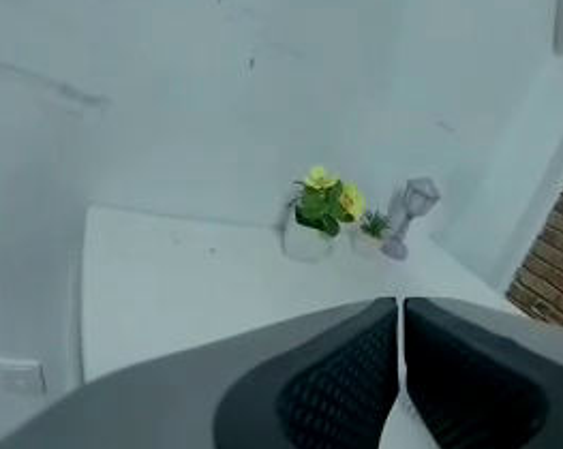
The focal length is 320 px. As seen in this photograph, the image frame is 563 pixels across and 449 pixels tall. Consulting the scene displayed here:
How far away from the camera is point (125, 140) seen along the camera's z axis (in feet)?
1.38

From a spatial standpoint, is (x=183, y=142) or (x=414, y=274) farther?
(x=414, y=274)

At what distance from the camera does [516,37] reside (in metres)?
0.56

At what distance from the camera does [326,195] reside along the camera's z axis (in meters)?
0.48

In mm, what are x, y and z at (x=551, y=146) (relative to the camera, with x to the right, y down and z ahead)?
(761, -193, 689)

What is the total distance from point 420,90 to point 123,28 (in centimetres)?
51.2

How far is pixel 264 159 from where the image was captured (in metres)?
0.52

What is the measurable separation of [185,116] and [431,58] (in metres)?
0.46

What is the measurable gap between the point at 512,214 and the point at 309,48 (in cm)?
78.3

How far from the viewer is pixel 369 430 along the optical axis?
93 mm

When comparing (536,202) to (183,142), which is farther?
(536,202)

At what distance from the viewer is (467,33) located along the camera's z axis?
1.659ft

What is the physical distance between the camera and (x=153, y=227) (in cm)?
48.0

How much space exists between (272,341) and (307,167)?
491mm

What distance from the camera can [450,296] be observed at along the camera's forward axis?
0.60 m

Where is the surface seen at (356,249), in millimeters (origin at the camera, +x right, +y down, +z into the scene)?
(144, 52, 639)

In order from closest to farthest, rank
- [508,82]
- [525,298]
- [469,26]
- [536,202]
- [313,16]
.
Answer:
[313,16]
[469,26]
[508,82]
[536,202]
[525,298]

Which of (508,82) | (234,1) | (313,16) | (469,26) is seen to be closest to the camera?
(234,1)

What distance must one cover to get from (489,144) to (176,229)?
0.80m

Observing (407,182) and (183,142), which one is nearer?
(183,142)

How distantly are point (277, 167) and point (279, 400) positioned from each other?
48.8 centimetres

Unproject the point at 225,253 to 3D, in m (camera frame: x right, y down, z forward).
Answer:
(-0.080, 0.042, 0.497)

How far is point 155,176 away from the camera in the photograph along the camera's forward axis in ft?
1.53
